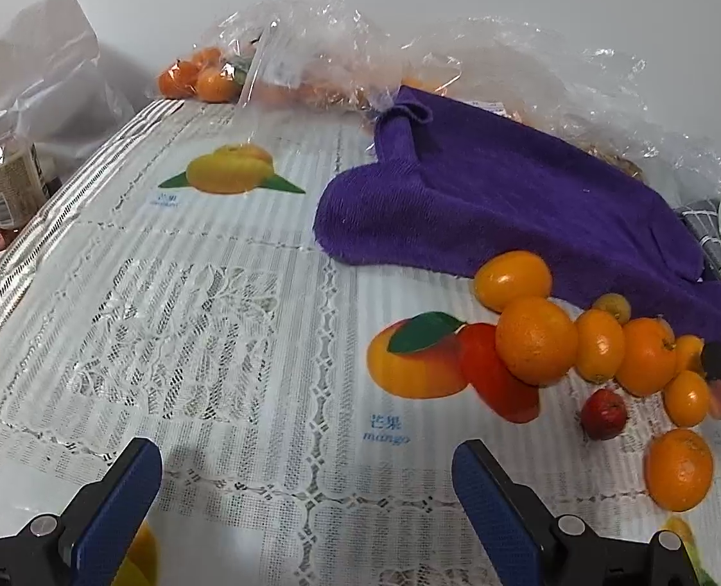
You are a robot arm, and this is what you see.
the surface at 352,65 distance from lens (metres) = 0.311
camera proximity the surface at 266,384 vs the surface at 434,335 = surface at 266,384
farthest of the surface at 140,539 and the surface at 635,224 = surface at 635,224
the surface at 94,269 range from camera (metres) = 0.157
